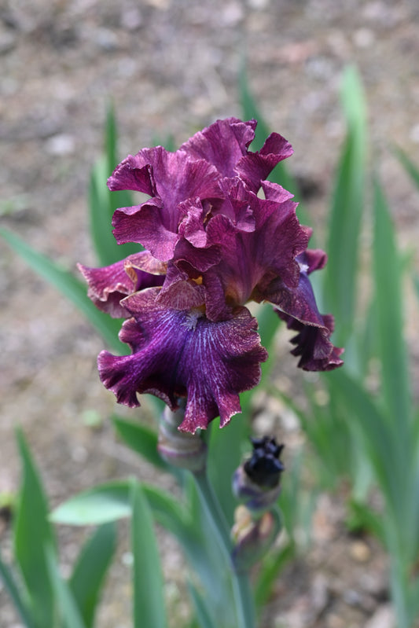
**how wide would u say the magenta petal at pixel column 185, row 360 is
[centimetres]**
6.8 cm

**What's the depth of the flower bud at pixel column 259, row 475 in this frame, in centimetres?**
50.8 cm

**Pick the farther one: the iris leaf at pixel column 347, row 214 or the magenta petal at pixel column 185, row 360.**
The iris leaf

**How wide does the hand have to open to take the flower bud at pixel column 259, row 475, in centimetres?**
2.2 cm

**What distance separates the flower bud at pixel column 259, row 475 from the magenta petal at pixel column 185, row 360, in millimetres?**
94 mm

